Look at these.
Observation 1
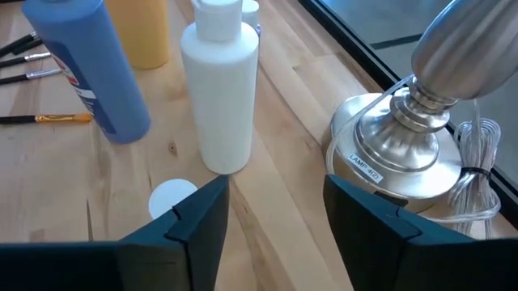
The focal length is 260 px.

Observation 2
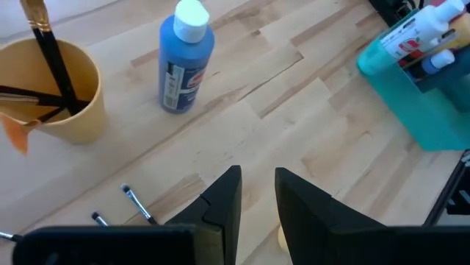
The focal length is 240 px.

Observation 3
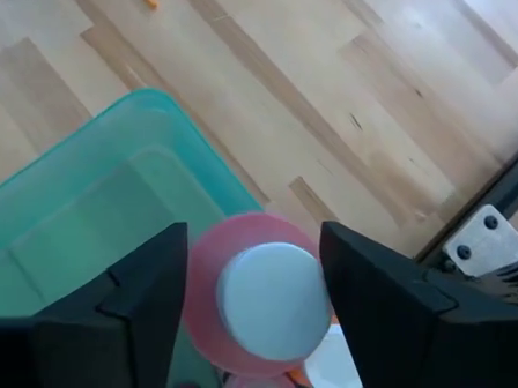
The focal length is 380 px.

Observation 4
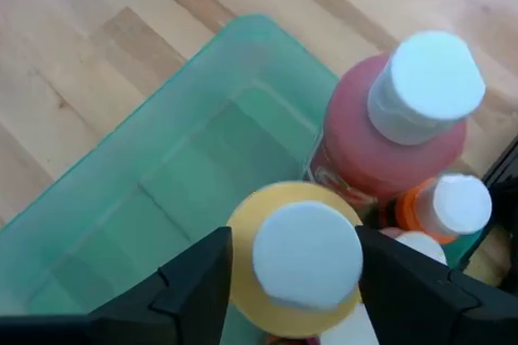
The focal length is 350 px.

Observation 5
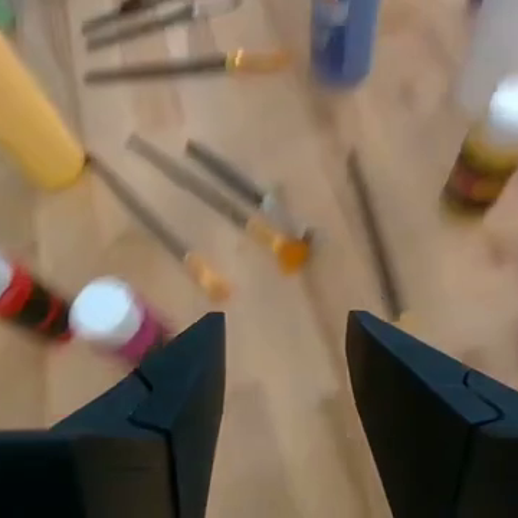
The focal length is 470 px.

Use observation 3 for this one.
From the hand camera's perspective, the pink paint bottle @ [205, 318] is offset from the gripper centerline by 18 mm down.
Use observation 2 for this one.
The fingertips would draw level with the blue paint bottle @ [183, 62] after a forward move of 132 mm.
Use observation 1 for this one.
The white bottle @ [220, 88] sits 86 mm from the gripper's fingertips.
